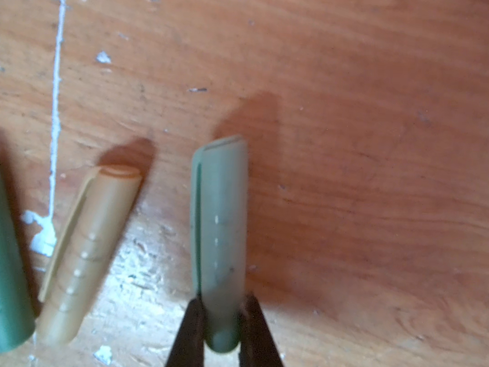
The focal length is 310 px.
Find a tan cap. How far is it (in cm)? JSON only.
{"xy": [83, 257], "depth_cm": 9.0}
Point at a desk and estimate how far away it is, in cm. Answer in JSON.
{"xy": [411, 63], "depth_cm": 8.8}
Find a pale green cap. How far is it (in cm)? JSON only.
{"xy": [220, 227], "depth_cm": 8.3}
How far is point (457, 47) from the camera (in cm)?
8.7
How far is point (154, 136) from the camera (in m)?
0.096
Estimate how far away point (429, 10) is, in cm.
8.6
